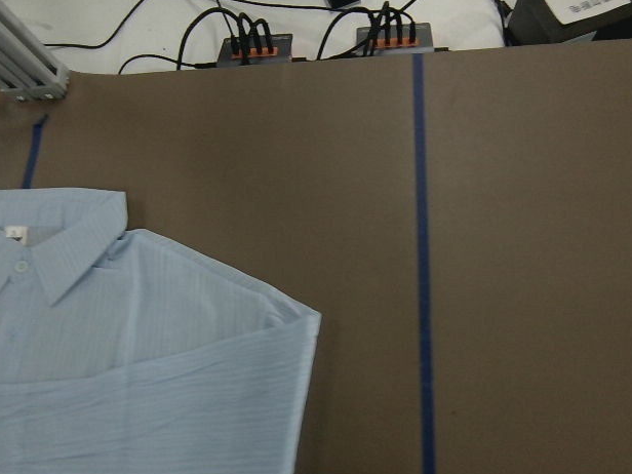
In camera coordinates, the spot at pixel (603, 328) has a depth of 386 millimeters.
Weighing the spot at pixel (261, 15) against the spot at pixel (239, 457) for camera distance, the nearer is the spot at pixel (239, 457).
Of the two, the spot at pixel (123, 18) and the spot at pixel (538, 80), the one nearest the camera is the spot at pixel (538, 80).
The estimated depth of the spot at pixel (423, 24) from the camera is 591 millimeters.
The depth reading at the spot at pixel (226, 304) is 429 millimeters.
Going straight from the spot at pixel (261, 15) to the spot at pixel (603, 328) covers 553 millimeters.
